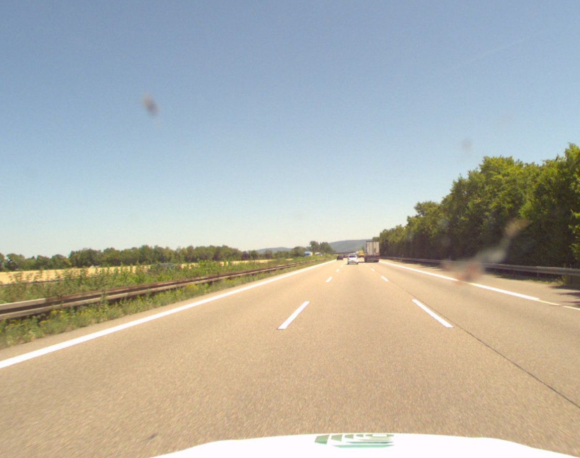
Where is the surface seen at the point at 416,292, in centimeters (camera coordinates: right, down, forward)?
(498, 246, 1838)

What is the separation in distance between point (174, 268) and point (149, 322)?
11061 mm

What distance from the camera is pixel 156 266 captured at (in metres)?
20.8

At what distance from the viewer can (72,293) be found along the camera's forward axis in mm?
12982

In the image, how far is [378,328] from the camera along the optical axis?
31.9 ft

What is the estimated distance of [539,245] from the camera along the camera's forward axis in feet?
91.2

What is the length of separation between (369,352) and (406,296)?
1030 centimetres

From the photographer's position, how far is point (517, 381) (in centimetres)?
523

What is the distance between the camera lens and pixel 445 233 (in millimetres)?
58535

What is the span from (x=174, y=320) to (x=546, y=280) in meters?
20.3

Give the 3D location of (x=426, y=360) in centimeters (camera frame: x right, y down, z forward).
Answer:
(196, 183, 664)

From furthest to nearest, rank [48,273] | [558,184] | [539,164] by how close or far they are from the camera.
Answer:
[539,164] → [558,184] → [48,273]

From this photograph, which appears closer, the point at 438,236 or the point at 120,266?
the point at 120,266

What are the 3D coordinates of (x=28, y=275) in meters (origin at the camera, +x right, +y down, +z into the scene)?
(-6.31, 1.16, 12.89)

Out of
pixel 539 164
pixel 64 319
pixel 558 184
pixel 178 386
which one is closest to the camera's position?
pixel 178 386

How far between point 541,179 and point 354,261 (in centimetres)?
4771

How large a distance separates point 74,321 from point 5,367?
4287 millimetres

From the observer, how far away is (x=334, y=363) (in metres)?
6.64

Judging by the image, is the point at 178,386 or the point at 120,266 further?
the point at 120,266

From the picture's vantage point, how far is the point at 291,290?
2118 cm

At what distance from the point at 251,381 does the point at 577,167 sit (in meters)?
24.8

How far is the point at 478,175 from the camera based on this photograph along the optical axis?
137 ft

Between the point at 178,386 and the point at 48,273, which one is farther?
the point at 48,273
